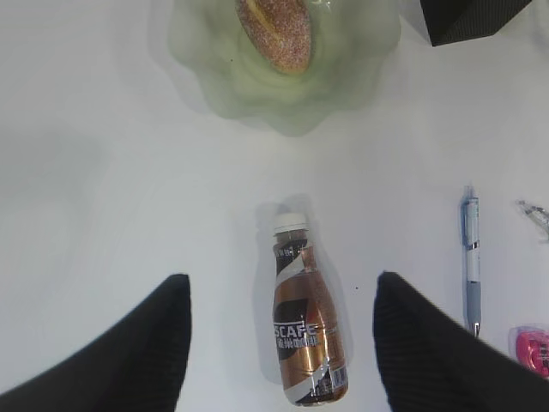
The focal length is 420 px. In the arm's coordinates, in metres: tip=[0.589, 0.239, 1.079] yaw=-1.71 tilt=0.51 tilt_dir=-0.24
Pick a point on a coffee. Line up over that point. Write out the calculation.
Coffee: pixel (308, 322)
Going straight down, the gripper lands at: (261, 267)
Gap right in the image: about 0.039 m
Gap up in the image: about -0.044 m
Image right, in the arm's axes = (cos(yaw), sin(yaw)) = (cos(-1.71), sin(-1.71)) = (-0.139, -0.990)
Image up, in the arm's axes = (-sin(yaw), cos(yaw)) = (0.990, -0.139)
Move = gap right * image right + gap up * image up = 0.039 * (-0.139, -0.990) + (-0.044) * (0.990, -0.139) = (-0.049, -0.032) m
New position = tip + move = (0.589, 0.239) + (-0.049, -0.032) = (0.540, 0.207) m
Length of the move = sqrt((-0.049)^2 + (-0.032)^2) = 0.059 m
Already lined up (within 0.02 m)? 0.059 >= 0.02, so no
